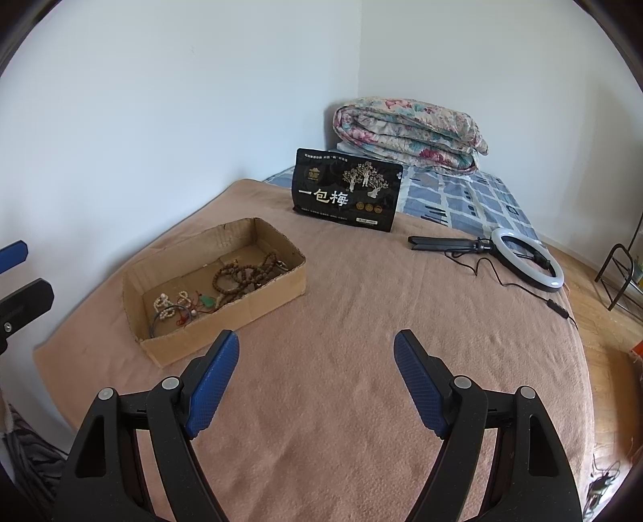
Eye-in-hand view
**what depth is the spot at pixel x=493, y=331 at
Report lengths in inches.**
Depth: 12.6 in.

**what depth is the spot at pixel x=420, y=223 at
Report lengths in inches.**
Depth: 22.2 in.

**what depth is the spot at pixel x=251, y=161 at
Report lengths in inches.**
Depth: 28.6 in.

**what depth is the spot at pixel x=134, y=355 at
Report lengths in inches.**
Depth: 10.6 in.

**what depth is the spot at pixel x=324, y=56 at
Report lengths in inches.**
Depth: 32.5 in.

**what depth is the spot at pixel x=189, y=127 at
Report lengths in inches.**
Depth: 18.3 in.

